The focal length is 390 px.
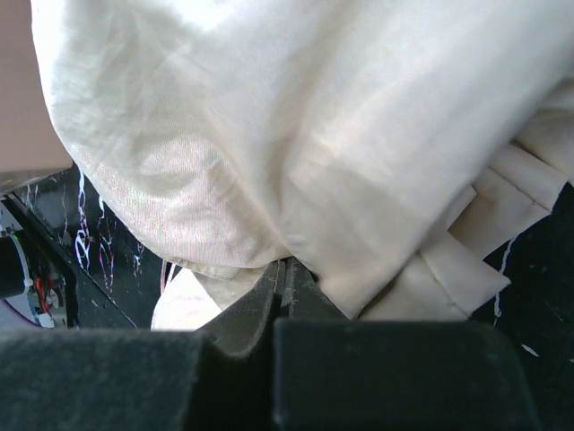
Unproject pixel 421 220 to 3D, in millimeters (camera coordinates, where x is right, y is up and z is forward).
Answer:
(33, -1, 94)

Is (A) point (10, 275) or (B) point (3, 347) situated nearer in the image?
(B) point (3, 347)

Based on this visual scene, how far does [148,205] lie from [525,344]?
130mm

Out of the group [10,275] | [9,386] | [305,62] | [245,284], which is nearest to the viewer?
[9,386]

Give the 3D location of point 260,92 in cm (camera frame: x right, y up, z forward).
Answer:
(-0.7, 3.5, 11.1)

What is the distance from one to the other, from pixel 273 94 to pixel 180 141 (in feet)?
0.14

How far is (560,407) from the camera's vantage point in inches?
3.81

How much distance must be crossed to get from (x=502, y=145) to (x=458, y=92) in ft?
0.05

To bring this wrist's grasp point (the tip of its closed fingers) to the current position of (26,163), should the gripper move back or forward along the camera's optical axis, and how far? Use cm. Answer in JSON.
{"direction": "forward", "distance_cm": 13.6}

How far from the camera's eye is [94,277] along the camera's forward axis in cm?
31.3

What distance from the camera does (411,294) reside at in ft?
0.34

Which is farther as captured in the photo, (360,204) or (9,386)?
(360,204)

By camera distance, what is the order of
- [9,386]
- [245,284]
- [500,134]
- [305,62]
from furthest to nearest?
[245,284], [305,62], [500,134], [9,386]

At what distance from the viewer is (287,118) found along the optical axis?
0.366 ft

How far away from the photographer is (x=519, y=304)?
100mm

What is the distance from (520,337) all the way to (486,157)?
0.05 meters

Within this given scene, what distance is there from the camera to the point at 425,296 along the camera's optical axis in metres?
0.10

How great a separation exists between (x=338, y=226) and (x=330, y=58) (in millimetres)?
45

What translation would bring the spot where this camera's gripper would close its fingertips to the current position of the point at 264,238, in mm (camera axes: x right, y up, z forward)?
(-8, 11, -14)

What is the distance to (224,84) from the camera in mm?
117

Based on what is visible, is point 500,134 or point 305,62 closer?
point 500,134

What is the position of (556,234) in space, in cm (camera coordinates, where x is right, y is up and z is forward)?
(6.6, -0.5, 9.1)

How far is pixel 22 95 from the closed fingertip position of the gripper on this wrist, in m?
0.25

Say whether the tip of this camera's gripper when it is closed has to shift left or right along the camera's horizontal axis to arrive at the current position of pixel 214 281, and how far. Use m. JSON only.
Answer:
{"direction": "left", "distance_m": 0.029}

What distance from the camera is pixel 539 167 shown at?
88 millimetres

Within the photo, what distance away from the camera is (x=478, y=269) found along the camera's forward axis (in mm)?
99

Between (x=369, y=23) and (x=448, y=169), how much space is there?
40 millimetres
